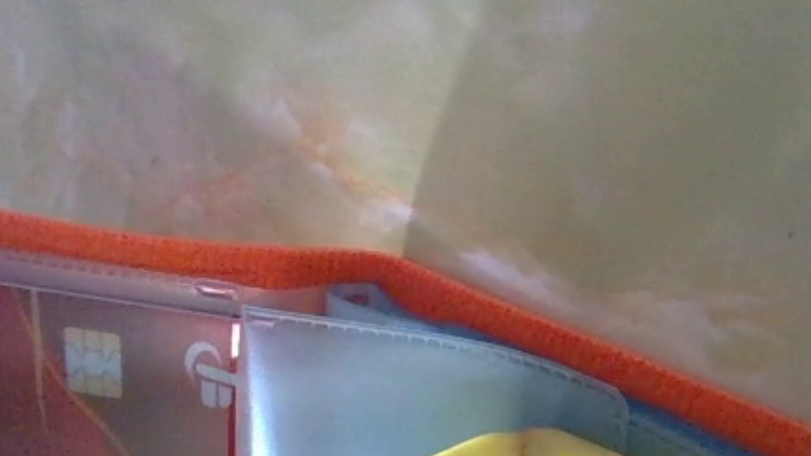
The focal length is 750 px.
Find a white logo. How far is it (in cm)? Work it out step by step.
Location: (204, 364)
Endpoints: (195, 343), (227, 406)
Size in the image = sqrt((227 - 195)^2 + (406 - 343)^2) = 71 px
Real size: about 1.0 cm
Depth = focal length * real size / size in the image = 750 * 1.0 / 71 = 10.6 cm
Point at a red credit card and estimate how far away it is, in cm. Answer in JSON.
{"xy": [75, 409], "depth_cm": 11.1}
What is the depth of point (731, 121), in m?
0.08
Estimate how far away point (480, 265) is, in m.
0.10
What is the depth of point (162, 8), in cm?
12.7
